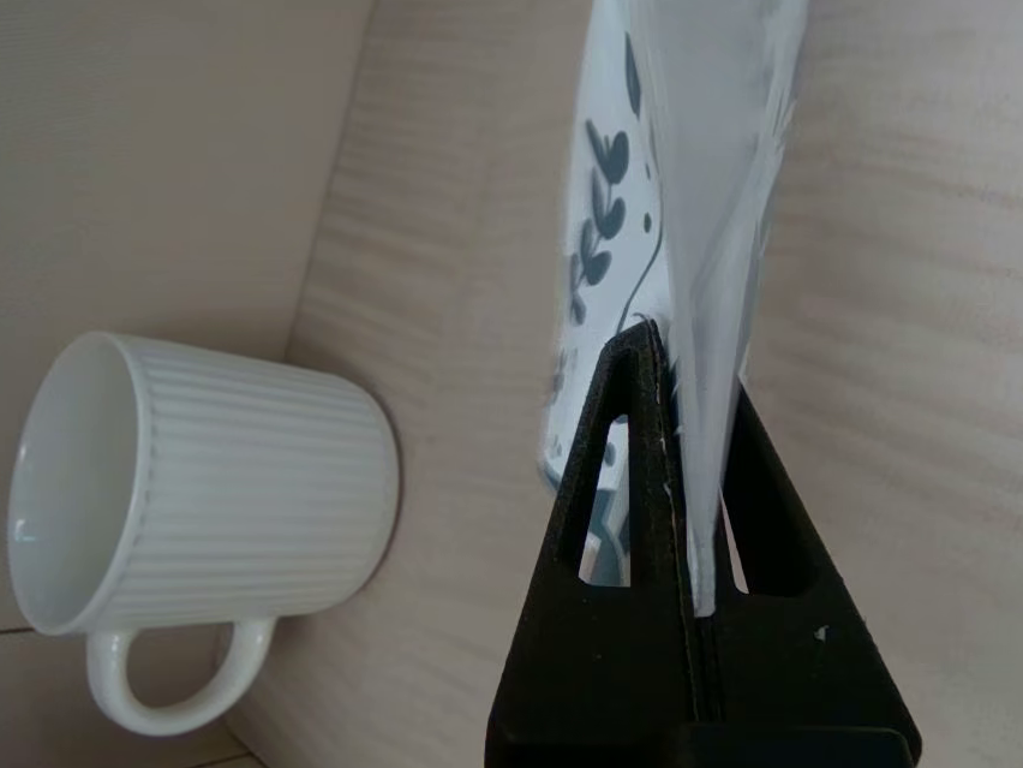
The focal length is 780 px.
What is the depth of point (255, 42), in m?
0.327
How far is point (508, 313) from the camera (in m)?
0.269
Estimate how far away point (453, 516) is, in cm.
27.1
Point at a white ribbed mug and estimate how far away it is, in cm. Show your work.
Position in the image: (204, 483)
Opposite edges: (157, 735), (231, 356)
Apparent size = sqrt((231 - 157)**2 + (735 - 356)**2) = 386 px
Actual size ~ 12.6 cm
Distance = focal length * actual size / apparent size = 780 * 12.6 / 386 = 25.5 cm
